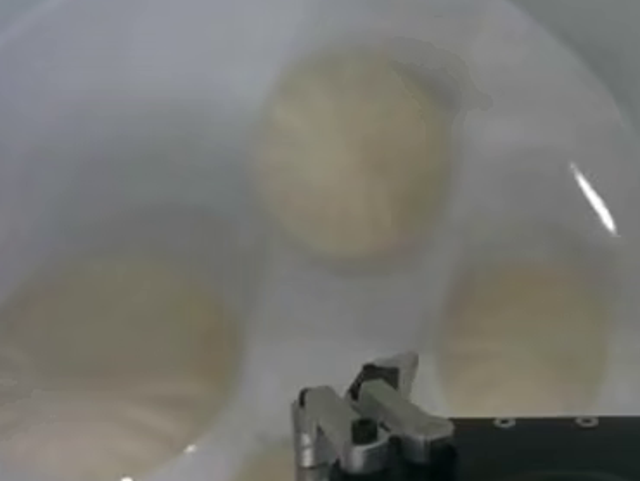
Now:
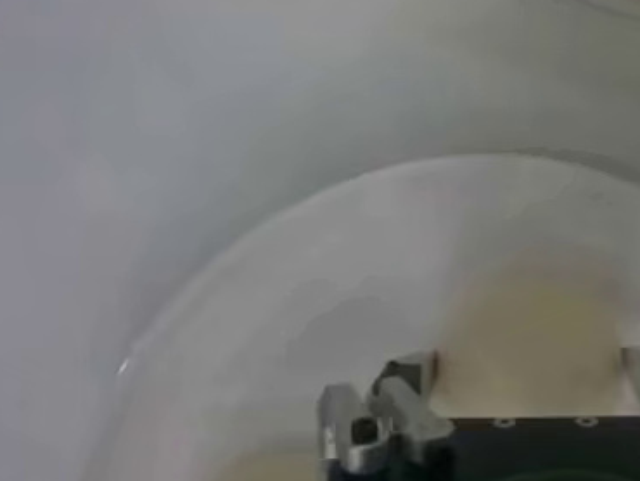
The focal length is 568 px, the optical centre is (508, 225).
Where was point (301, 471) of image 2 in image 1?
[131, 277]
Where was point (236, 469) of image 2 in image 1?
[53, 282]
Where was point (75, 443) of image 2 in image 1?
out of view
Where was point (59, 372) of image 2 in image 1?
out of view
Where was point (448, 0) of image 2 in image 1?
out of view
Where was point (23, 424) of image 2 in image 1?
out of view
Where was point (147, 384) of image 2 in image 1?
out of view
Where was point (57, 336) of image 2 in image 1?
out of view
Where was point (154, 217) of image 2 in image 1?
out of view
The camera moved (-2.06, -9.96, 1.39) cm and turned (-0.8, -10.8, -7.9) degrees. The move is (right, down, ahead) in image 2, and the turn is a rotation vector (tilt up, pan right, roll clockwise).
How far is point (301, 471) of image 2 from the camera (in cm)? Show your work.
Same point in image 1: (131, 277)
Lens distortion: small
Corrected for the turn = (131, 277) rotated by (0.8, 10.8, 7.9) degrees = (267, 224)
Parallax in y = 224 − 471 = -247 px
Pixels from centre = 224 − 225 = -1 px
Depth = (focal length × move down − pixels from centre × move ahead) / parallax = (568 × (-9.96) − (-1) × 1.39) / (-247) = (-5657.28 − (-1.39)) / (-247) = -5655.89 / (-247) = 22.9 cm
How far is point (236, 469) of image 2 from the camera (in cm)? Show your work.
Same point in image 1: (53, 282)
Lens distortion: small
Corrected for the turn = (53, 282) rotated by (0.8, 10.8, 7.9) degrees = (205, 219)
Parallax in y = 219 − 469 = -250 px
Pixels from centre = 219 − 225 = -6 px
Depth = (focal length × move down − pixels from centre × move ahead) / parallax = (568 × (-9.96) − (-6) × 1.39) / (-250) = (-5657.28 − (-8.34)) / (-250) = -5648.94 / (-250) = 22.6 cm
